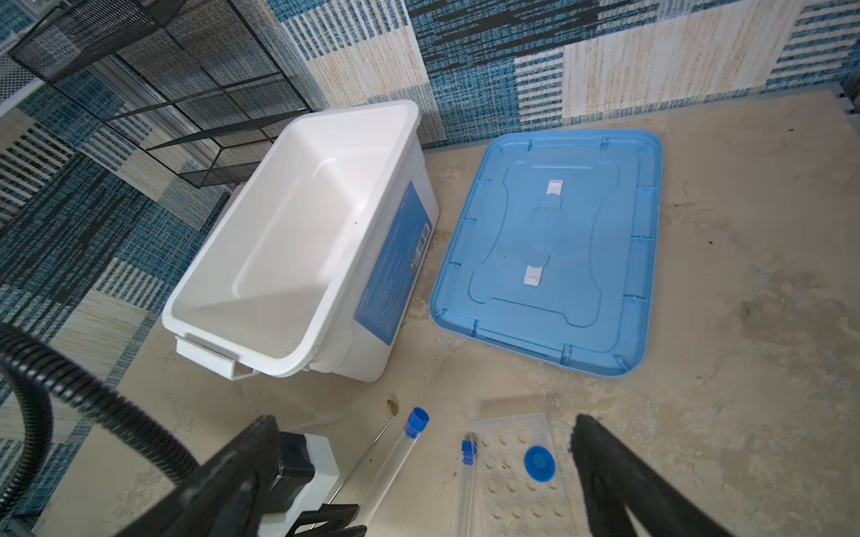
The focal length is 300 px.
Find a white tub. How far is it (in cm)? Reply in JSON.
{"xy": [267, 308], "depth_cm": 44.4}
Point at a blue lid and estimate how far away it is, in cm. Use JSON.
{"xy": [544, 282], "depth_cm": 37.9}
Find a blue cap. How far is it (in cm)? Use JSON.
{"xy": [539, 457], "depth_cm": 16.9}
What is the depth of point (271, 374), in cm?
25.3
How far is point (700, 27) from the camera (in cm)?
38.7
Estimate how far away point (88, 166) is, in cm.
60.6
